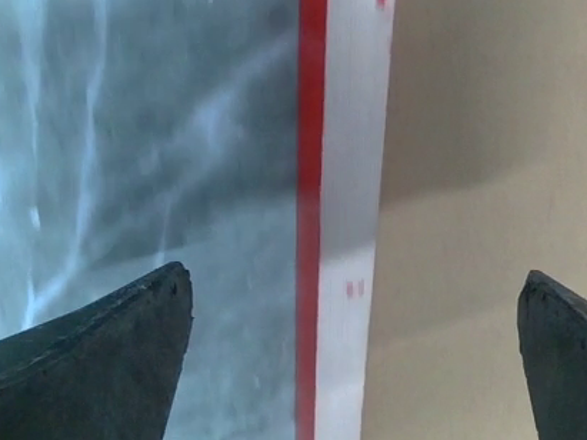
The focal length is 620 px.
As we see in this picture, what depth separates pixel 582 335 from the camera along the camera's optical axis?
0.10 m

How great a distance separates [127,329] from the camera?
116 mm

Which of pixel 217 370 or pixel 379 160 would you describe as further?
pixel 217 370

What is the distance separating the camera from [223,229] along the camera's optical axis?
6.65 inches

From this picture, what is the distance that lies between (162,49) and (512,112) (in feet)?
0.30

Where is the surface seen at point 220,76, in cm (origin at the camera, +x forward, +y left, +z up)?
(14.8, 1.7, 3.4)

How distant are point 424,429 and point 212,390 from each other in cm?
8.2

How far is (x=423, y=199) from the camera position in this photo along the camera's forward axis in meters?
0.17

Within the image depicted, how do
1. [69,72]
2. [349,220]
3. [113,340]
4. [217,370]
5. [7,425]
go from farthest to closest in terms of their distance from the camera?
1. [217,370]
2. [349,220]
3. [69,72]
4. [113,340]
5. [7,425]

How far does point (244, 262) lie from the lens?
17.6 cm

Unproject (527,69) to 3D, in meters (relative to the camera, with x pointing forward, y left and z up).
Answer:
(0.157, -0.062, 0.040)

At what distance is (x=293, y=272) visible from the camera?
0.597ft

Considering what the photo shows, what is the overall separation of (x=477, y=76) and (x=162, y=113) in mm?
79

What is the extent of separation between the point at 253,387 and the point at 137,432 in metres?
0.08

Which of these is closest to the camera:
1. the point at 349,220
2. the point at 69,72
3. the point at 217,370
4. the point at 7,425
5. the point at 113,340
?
the point at 7,425

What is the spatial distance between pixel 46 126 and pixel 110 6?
0.03m

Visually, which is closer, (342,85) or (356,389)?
(342,85)

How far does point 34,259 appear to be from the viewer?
16.0 cm

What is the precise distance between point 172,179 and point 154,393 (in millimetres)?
53

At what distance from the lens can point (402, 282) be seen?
7.25 inches

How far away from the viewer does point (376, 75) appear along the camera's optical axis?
146mm

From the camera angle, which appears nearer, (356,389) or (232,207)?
(232,207)

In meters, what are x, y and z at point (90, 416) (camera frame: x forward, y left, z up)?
(0.103, 0.032, -0.031)
